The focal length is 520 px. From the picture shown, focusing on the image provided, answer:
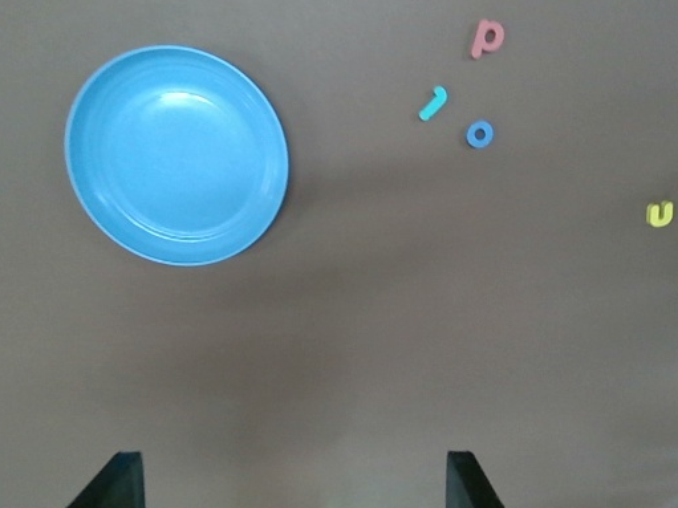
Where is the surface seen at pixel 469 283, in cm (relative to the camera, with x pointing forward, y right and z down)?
(55.0, 13.8, 3.1)

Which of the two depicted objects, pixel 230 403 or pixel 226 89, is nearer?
pixel 226 89

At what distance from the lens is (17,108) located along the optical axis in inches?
18.16

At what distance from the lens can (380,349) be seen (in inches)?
22.38

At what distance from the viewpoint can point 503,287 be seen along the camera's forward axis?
555mm

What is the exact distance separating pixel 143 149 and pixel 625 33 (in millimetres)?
458

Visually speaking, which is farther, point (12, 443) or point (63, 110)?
point (12, 443)

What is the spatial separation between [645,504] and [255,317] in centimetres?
57.5

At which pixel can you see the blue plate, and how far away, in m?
[177, 154], 0.480 m

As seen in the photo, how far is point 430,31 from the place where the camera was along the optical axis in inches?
18.41

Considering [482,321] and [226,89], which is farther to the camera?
[482,321]

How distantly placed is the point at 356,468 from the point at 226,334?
237mm

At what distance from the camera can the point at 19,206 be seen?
0.489m

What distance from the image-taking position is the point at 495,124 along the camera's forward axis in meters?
0.499

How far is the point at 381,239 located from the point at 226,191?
0.162m

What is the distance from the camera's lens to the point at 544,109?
1.633 feet

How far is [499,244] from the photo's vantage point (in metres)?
0.539

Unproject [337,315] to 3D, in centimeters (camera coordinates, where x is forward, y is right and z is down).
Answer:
(55.2, -0.2, 6.6)
